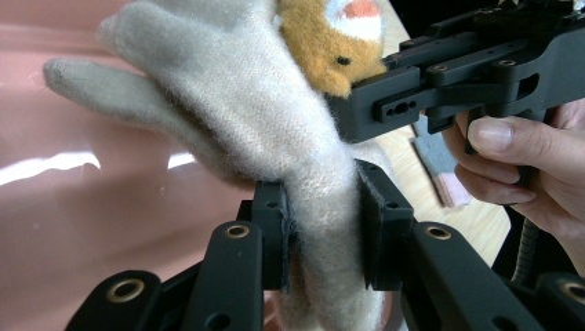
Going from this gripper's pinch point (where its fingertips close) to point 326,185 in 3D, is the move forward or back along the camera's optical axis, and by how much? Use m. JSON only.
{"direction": "back", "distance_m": 0.028}

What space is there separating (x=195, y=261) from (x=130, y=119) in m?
0.14

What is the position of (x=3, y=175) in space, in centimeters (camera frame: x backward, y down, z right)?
(-15.6, 0.5, -15.2)

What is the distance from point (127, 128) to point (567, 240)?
0.919ft

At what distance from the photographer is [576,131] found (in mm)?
137

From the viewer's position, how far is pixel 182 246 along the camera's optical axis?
201mm

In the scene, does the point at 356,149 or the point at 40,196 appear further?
the point at 40,196

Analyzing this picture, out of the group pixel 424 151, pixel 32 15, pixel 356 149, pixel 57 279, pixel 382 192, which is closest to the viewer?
pixel 382 192

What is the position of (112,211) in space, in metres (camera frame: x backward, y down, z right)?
(-0.183, 0.028, -0.111)

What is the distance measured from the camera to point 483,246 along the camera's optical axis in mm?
482

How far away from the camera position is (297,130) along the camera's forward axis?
8.6cm

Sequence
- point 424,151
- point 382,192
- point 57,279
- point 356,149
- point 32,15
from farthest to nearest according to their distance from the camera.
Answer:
point 424,151 > point 32,15 > point 57,279 > point 356,149 > point 382,192

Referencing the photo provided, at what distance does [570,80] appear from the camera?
0.13m

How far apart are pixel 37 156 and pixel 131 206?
0.06 meters

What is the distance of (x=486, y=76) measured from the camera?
0.378 ft

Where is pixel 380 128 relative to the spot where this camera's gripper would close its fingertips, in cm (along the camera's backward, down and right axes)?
(-1.2, -2.3, 2.7)

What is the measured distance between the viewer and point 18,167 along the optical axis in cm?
16.1

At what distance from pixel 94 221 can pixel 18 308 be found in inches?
1.97

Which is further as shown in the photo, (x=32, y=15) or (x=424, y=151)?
(x=424, y=151)

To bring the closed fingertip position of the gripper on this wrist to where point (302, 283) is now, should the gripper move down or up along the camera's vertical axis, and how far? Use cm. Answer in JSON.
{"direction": "down", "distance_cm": 2.8}

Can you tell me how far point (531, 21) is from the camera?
13.1 centimetres

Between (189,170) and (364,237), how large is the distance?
169mm

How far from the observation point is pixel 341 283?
0.278 feet

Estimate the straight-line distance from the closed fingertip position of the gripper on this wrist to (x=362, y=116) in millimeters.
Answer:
33

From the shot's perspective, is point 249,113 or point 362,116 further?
point 362,116

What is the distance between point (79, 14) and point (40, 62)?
41mm

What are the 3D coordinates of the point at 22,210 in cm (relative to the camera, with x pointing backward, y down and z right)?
(-15.6, 2.3, -14.2)
